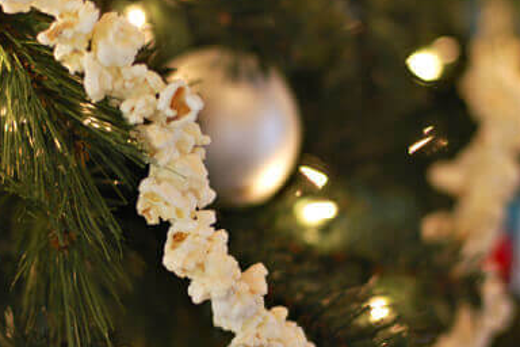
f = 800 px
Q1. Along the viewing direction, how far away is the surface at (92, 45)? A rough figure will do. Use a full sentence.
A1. The estimated depth of the surface at (92, 45) from the camera is 0.23m.

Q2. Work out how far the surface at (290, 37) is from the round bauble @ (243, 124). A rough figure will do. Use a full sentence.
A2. The round bauble @ (243, 124) lies at a distance from the surface at (290, 37) of about 0.07m.

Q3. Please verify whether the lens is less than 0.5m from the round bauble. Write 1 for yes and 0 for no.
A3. 1

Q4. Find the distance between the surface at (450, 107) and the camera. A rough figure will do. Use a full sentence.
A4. In this image, the depth of the surface at (450, 107) is roughly 0.47m.

